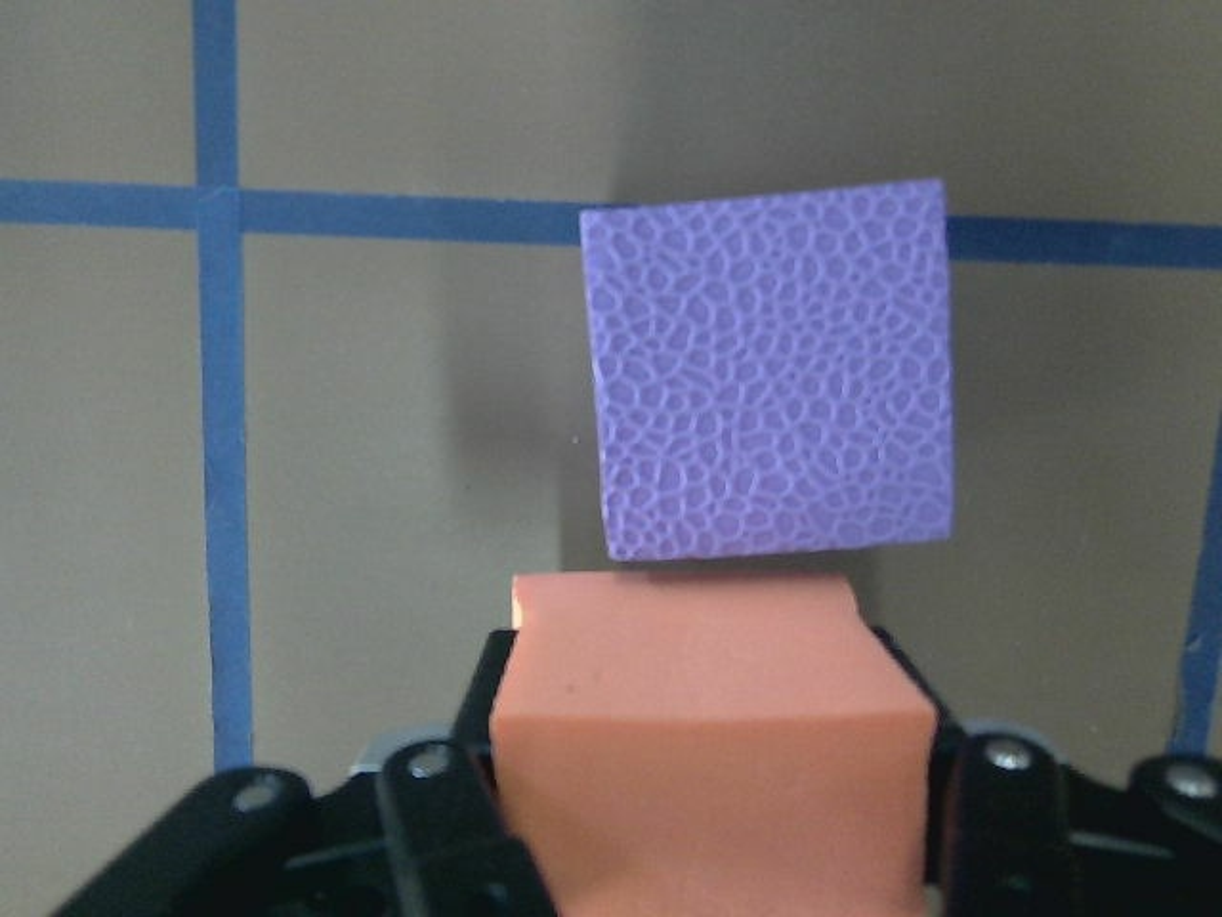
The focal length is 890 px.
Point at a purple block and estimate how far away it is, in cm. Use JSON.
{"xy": [770, 333], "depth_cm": 14.4}
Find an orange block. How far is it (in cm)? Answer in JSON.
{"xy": [711, 740], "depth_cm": 11.3}
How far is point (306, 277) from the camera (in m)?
0.206
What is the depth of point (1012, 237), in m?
0.201
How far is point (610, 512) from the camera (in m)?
0.150
